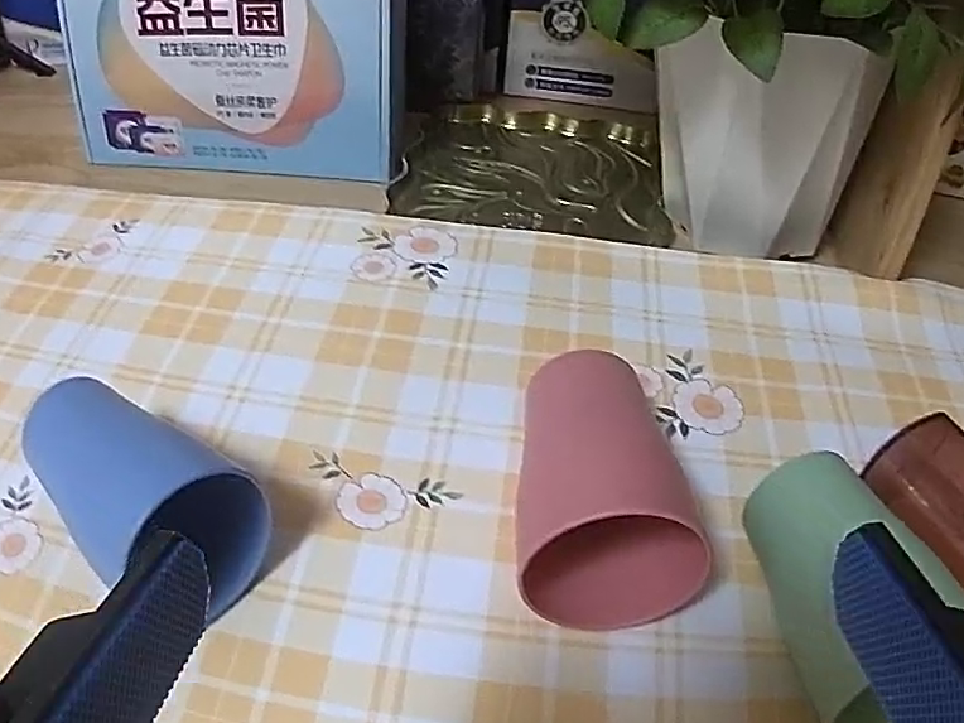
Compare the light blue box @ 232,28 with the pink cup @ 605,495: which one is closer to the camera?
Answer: the pink cup
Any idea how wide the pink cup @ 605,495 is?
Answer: 6.4 cm
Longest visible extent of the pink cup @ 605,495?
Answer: 11.9 cm
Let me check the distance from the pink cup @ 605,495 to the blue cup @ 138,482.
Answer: 16.0 cm
